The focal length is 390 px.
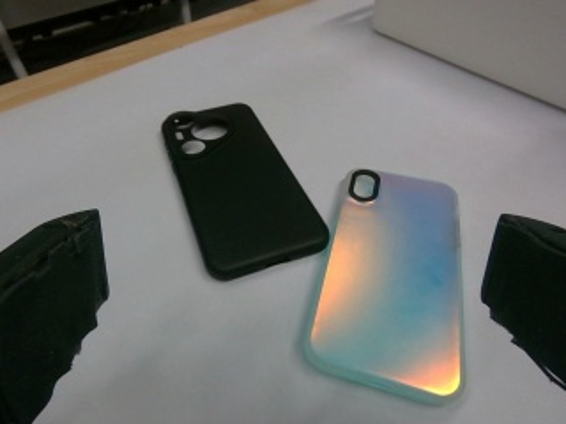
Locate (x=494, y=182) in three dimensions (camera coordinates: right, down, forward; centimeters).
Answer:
(15.0, -2.1, 28.2)

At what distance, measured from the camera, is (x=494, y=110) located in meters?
0.34

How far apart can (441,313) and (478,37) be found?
280mm

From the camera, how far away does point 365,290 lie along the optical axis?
21.5cm

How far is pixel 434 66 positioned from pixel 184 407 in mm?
380

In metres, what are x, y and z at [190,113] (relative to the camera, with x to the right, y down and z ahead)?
(-0.076, -0.080, 0.310)

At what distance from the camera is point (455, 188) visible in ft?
0.91

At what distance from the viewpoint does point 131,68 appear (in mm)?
386

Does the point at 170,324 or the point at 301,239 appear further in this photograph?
the point at 301,239

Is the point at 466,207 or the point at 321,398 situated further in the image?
the point at 466,207

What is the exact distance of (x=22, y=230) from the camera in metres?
0.24

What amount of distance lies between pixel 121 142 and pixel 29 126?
0.295 ft

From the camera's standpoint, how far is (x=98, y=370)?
0.18 metres

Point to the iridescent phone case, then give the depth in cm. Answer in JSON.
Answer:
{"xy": [386, 283], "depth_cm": 21.9}

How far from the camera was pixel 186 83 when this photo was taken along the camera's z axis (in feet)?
1.20

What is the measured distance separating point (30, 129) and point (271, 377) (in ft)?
0.94

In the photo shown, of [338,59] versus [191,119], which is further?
[338,59]

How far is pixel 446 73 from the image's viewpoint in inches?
15.23
